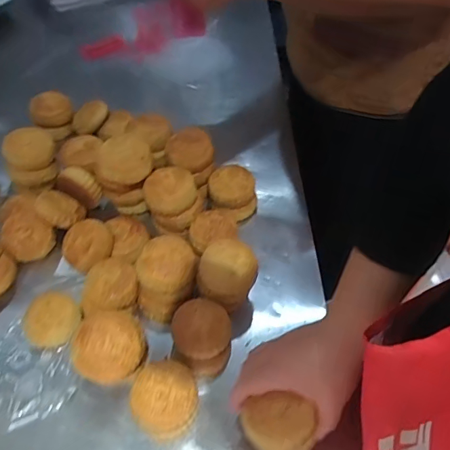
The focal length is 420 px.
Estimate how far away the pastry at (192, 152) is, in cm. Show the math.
Edge pixels: (165, 150), (214, 150)
Physical size ≈ 7.2 cm
Size in pixels = 214 − 165 = 49 px
Distance = focal length × physical size / size in pixels = 420 × 7.2 / 49 = 61.7 cm
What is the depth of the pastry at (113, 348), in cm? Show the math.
Edge pixels: (70, 348), (147, 348)
Physical size ≈ 7.8 cm
Size in pixels = 147 − 70 = 77 px
Distance = focal length × physical size / size in pixels = 420 × 7.8 / 77 = 42.5 cm
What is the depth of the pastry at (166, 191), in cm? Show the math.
Edge pixels: (142, 190), (197, 190)
Physical size ≈ 7.7 cm
Size in pixels = 197 − 142 = 55 px
Distance = focal length × physical size / size in pixels = 420 × 7.7 / 55 = 58.8 cm
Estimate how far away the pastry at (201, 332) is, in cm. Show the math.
Edge pixels: (201, 297), (201, 360)
Physical size ≈ 7.4 cm
Size in pixels = 360 − 297 = 63 px
Distance = focal length × physical size / size in pixels = 420 × 7.4 / 63 = 49.3 cm
